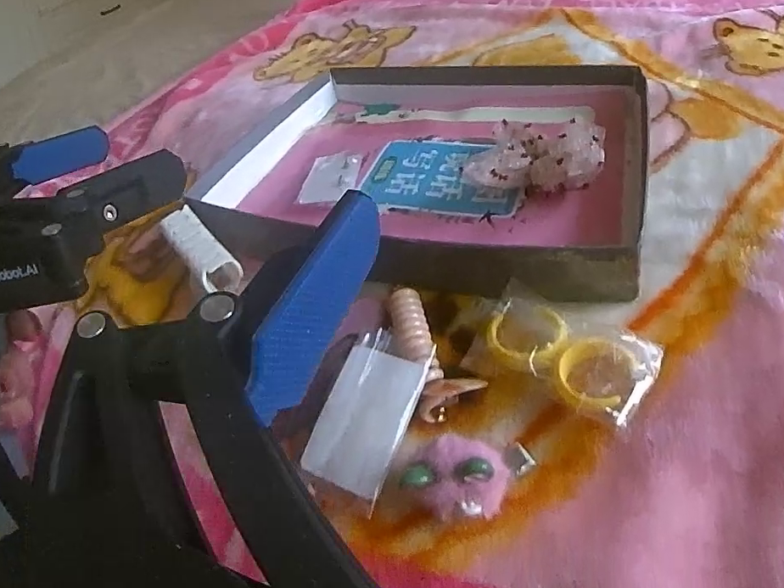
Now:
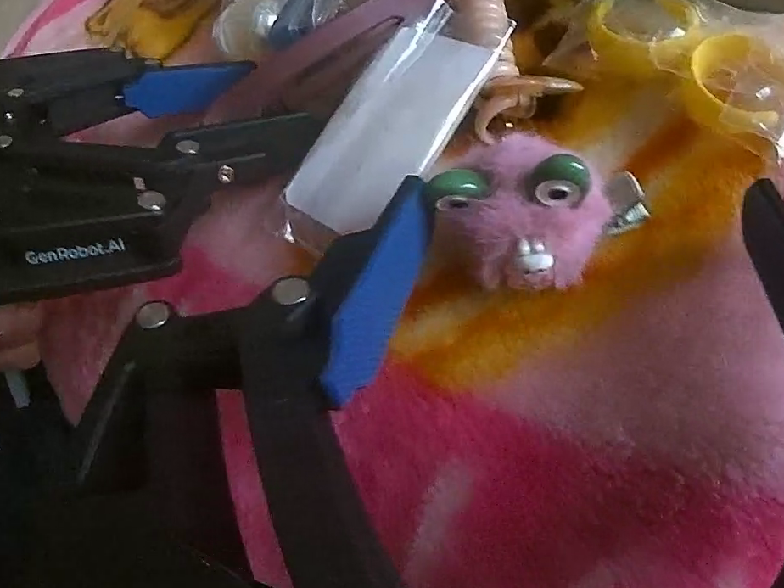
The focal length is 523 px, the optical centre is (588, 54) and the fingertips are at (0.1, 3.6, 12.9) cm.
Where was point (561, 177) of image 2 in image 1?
[477, 471]
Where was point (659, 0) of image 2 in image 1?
[536, 314]
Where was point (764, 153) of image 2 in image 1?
[611, 424]
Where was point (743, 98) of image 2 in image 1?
[594, 392]
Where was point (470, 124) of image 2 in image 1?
[417, 414]
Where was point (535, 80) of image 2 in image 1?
[455, 381]
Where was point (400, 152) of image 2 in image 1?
[376, 442]
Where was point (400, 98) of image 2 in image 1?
[367, 404]
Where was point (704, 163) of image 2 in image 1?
[574, 428]
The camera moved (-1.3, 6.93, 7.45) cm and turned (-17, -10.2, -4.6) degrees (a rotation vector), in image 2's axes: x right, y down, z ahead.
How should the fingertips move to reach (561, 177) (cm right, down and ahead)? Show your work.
Match in image 1: (477, 471)
Lens distortion: too large to triangulate
Estimated depth ≈ 10.6 cm
Right of the camera = (x - centre x) * depth / focal length = (561 - 588) * 10.6 / 523 = -0.5 cm
Down from the camera = (y - centre y) * depth / focal length = (177 - 54) * 10.6 / 523 = 2.5 cm
Offset = (right, down, depth) - fingertips = (-0.5, 2.5, 10.6) - (0.1, 3.6, 12.9) = (-0.6, -1.1, -2.3) cm
Between the fingers? maybe
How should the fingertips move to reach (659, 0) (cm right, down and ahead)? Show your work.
Match in image 1: (536, 314)
Lens distortion: too large to triangulate
Estimated depth ≈ 16.9 cm
Right of the camera = (x - centre x) * depth / focal length = (659 - 588) * 16.9 / 523 = 2.3 cm
Down from the camera = (y - centre y) * depth / focal length = (0 - 54) * 16.9 / 523 = -1.7 cm
Offset = (right, down, depth) - fingertips = (2.3, -1.7, 16.9) - (0.1, 3.6, 12.9) = (2.2, -5.3, 4.0) cm
Between the fingers? no
